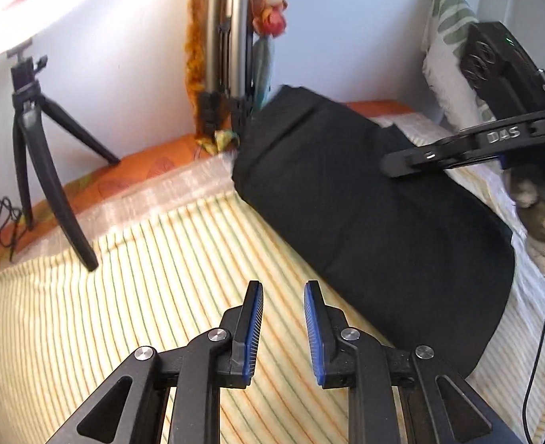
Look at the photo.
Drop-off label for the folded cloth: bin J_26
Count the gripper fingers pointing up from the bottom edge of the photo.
There are two gripper fingers.
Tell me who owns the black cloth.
Can't tell from the photo.
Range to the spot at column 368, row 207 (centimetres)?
15.7
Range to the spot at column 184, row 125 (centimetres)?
31.2
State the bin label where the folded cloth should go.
The folded cloth should go in bin J_26.
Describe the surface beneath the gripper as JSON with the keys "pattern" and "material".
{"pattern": "striped", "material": "fabric"}
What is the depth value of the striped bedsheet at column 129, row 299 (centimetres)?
16.0
